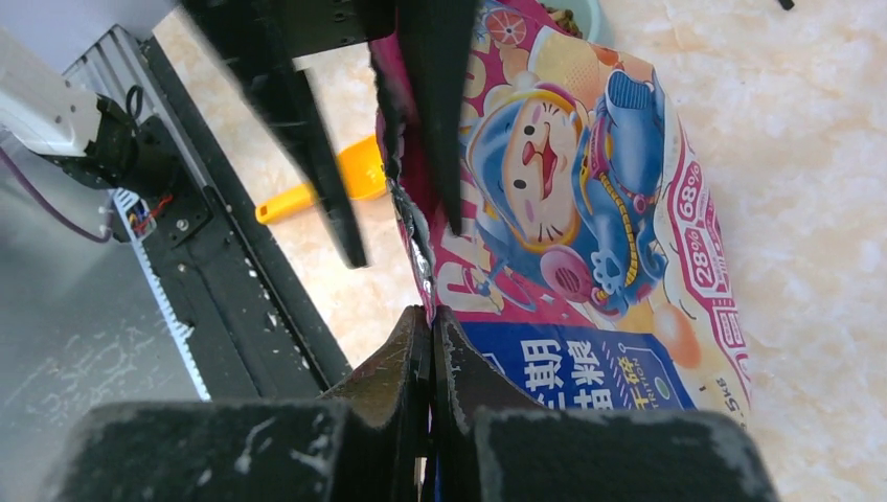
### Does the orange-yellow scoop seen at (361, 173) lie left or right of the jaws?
Left.

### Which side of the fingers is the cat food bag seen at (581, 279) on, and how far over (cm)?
From here, 7.1 cm to the right.

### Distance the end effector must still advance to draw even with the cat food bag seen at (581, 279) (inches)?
That'd be 2.1 in.

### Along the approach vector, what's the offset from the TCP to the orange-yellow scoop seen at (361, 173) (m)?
0.293 m ahead.

